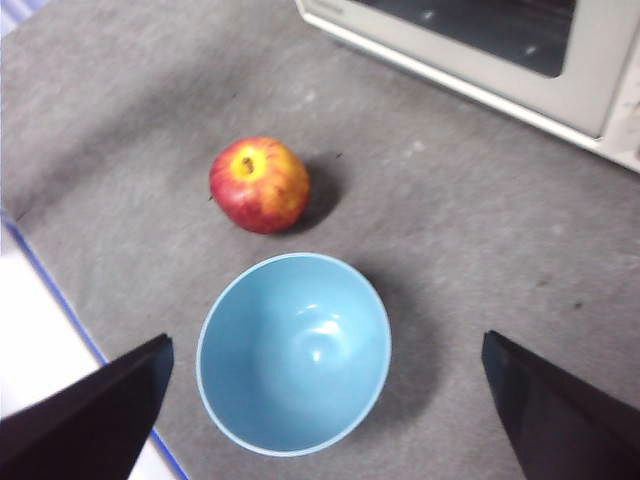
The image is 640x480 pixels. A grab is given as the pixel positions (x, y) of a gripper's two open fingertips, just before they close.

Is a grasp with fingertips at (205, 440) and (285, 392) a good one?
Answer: Yes

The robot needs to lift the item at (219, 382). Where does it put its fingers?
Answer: [[315, 336], [423, 316]]

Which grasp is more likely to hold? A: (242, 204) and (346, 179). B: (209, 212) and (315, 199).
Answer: B

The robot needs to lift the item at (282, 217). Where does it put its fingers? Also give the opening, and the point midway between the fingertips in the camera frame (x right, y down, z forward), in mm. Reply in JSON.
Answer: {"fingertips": [[217, 222], [311, 158]], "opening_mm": 90, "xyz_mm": [-50, -38, 355]}

